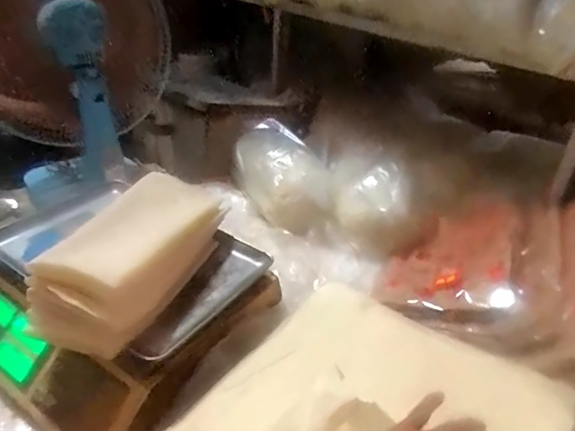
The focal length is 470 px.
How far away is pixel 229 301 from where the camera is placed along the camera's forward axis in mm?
597

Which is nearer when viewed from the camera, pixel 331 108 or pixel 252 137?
pixel 252 137

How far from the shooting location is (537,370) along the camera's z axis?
21.44 inches

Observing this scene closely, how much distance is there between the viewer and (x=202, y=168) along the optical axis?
1205 mm

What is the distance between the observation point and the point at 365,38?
1.049m

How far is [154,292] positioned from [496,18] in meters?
0.740

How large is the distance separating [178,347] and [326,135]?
0.741m

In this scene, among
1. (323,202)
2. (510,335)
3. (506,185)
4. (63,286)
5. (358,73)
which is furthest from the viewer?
(358,73)

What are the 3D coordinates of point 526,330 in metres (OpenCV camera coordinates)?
(0.295, 0.142, 0.582)

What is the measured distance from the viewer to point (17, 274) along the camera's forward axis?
610 mm

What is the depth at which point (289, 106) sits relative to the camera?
115.2 centimetres

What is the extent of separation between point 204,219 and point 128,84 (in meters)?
0.519

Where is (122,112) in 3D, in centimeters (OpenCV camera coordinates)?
(-36.4, -22.8, 104.2)

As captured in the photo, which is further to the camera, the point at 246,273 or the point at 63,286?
the point at 246,273

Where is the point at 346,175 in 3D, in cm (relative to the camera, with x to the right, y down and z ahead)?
(12.9, -8.7, 103.5)

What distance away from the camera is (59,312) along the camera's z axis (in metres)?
0.505

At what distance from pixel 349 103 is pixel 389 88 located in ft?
0.320

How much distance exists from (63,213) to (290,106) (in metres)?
0.627

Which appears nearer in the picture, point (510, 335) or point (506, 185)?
point (510, 335)

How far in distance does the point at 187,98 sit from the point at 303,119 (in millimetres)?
287

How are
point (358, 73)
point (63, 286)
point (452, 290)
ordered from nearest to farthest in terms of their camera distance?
1. point (63, 286)
2. point (452, 290)
3. point (358, 73)

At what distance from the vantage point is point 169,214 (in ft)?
2.000

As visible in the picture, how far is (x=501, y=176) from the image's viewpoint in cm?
98.8
